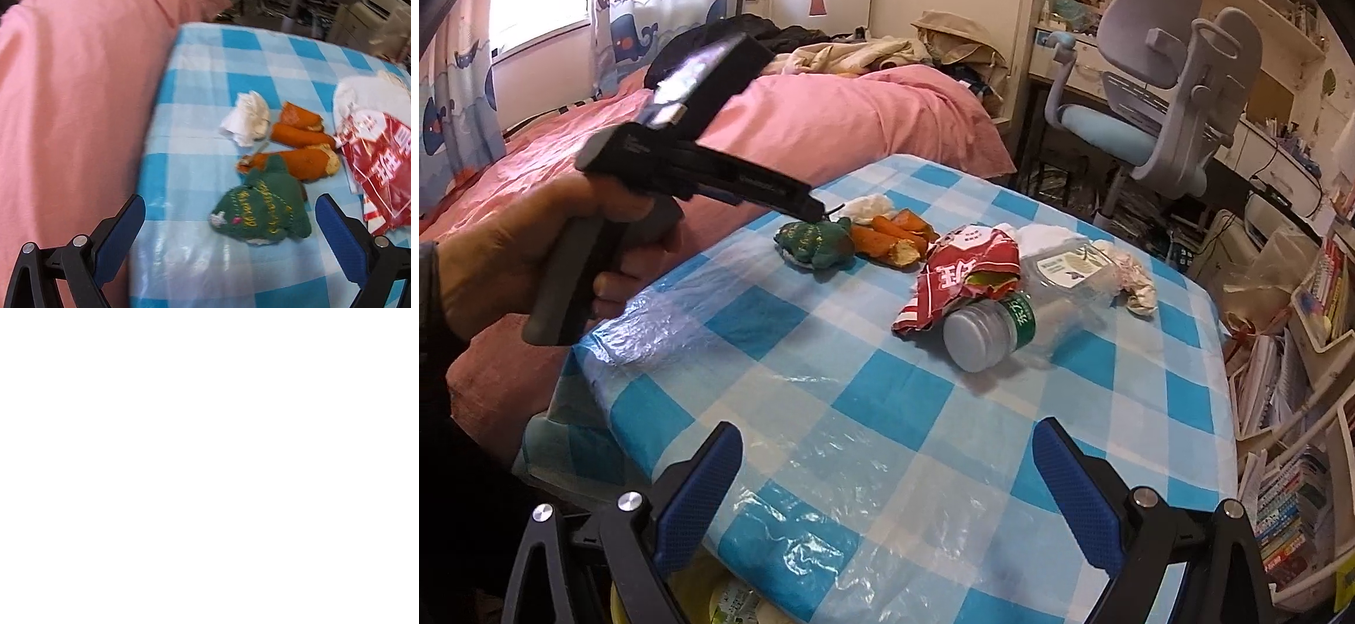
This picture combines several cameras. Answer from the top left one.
> How far away from the viewer does the pink bed near <51, 92> sit?
[A] 25 cm [B] 35 cm [C] 13 cm [D] 18 cm
C
> Across, is the white crumpled tissue near <248, 119> bigger than 2.5 cm?
[A] Yes [B] No
A
